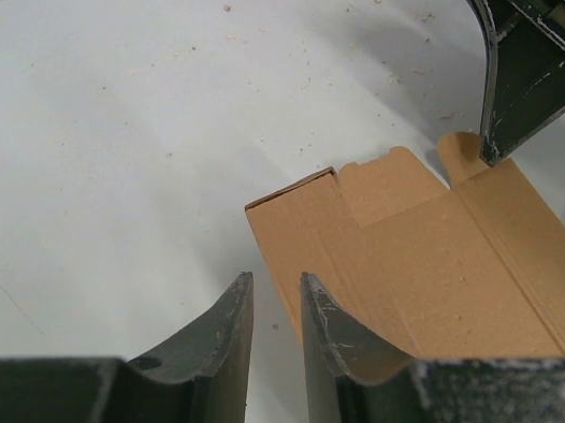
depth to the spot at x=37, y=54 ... 41 centimeters
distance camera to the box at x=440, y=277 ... 29 centimeters
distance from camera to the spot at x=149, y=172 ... 34 centimeters
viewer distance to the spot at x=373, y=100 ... 36 centimeters
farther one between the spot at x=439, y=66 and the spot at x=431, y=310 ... The spot at x=439, y=66
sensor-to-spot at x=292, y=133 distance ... 35 centimeters
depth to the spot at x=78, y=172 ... 34 centimeters
